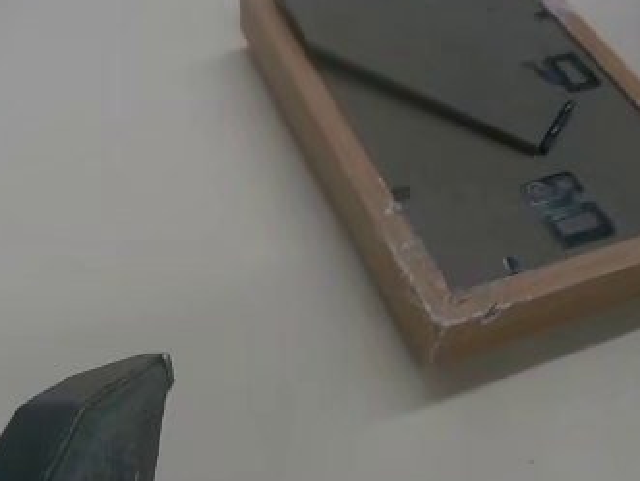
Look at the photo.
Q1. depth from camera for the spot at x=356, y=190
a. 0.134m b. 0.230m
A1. b. 0.230m

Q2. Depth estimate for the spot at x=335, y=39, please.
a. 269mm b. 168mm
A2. a. 269mm

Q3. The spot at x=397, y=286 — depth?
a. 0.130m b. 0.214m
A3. b. 0.214m

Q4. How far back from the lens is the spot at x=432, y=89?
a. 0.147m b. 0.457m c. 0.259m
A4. c. 0.259m

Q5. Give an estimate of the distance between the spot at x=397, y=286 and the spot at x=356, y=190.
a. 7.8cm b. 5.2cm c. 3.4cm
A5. c. 3.4cm

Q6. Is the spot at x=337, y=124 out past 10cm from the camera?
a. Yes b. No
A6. a. Yes

